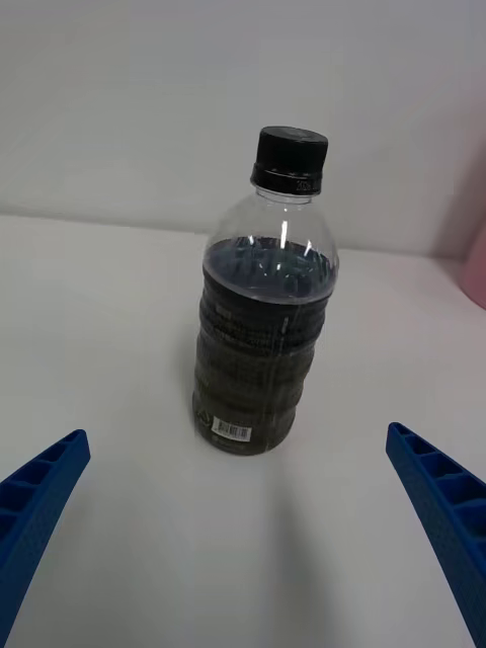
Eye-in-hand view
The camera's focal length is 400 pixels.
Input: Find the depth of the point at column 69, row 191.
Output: Approx. 46.9 cm.
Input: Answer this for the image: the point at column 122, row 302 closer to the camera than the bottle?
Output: No.
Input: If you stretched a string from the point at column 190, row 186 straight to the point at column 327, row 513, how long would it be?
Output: Approx. 38.5 cm.
